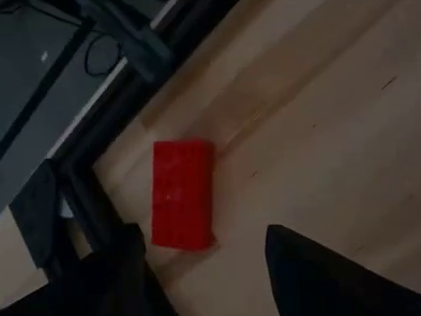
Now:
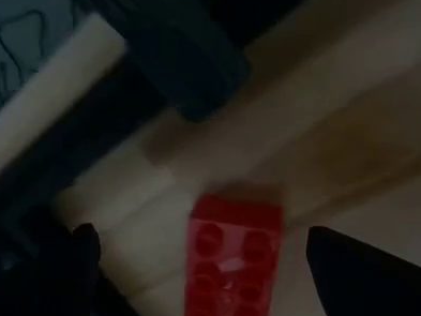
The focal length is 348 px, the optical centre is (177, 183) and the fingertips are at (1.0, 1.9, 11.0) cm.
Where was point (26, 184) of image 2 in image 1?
[79, 140]
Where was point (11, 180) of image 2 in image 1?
[72, 139]
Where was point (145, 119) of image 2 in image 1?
[143, 104]
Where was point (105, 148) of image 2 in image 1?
[123, 126]
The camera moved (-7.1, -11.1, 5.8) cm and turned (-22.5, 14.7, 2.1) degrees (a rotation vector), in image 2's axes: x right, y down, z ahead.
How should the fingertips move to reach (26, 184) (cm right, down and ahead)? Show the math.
In image 1: (79, 140)
Lens distortion: small
Corrected for the turn = (79, 140) rotated by (22.5, -14.7, -2.1) degrees = (-58, -25)
Parallax in y = -25 − 184 = -209 px
Pixels from centre = -25 − 183 = -208 px
Depth = (focal length × move down − pixels from centre × move ahead) / parallax = (348 × (-11.1) − (-208) × 5.8) / (-209) = (-3862.8 − (-1206.4)) / (-209) = -2656.4 / (-209) = 12.7 cm
Right of the camera = (x − centre x) × depth / focal length = (26 − 177) × 12.7 / 348 = -5.5 cm
Down from the camera = (y − centre y) × depth / focal length = (184 − 183) × 12.7 / 348 = 0.0 cm
Offset = (right, down, depth) − fingertips = (-5.5, 0.0, 12.7) − (1.0, 1.9, 11.0) = (-6.5, -1.9, 1.7) cm
Between the fingers? no
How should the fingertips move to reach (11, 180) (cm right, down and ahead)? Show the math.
In image 1: (72, 139)
Lens distortion: small
Corrected for the turn = (72, 139) rotated by (22.5, -14.7, -2.1) degrees = (-69, -27)
Parallax in y = -27 − 180 = -207 px
Pixels from centre = -27 − 183 = -210 px
Depth = (focal length × move down − pixels from centre × move ahead) / parallax = (348 × (-11.1) − (-210) × 5.8) / (-207) = (-3862.8 − (-1218)) / (-207) = -2644.8 / (-207) = 12.8 cm
Right of the camera = (x − centre x) × depth / focal length = (11 − 177) × 12.8 / 348 = -6.1 cm
Down from the camera = (y − centre y) × depth / focal length = (180 − 183) × 12.8 / 348 = -0.1 cm
Offset = (right, down, depth) − fingertips = (-6.1, -0.1, 12.8) − (1.0, 1.9, 11.0) = (-7.1, -2.0, 1.8) cm
Between the fingers? no
